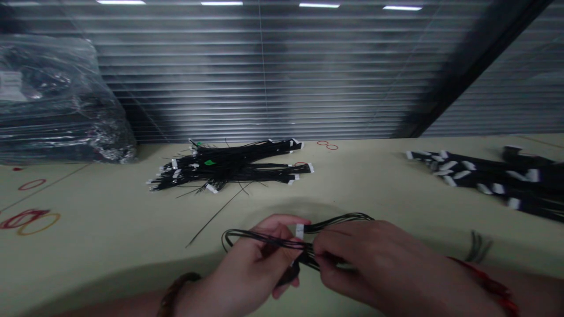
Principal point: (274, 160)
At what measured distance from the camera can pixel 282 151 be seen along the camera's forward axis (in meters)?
0.411

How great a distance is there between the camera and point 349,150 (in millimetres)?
437

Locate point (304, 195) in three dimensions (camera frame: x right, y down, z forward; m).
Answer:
(0.059, 0.093, 0.277)

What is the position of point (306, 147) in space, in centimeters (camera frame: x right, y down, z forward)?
(10.2, -5.4, 45.1)

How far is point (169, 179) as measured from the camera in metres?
0.302

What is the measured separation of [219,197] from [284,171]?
0.508ft

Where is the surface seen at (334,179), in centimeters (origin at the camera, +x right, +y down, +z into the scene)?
(13.4, 6.0, 31.5)

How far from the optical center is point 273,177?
317 millimetres

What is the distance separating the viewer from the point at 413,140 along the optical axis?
50.7cm

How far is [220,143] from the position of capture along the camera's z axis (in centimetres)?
48.3

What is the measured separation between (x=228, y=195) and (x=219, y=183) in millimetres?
40

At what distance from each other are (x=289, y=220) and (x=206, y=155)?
32.0 cm

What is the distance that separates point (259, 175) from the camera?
320 mm

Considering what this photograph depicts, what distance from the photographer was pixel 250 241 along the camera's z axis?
146mm

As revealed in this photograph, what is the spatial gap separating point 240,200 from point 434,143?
0.664m

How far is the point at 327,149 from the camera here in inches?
17.50
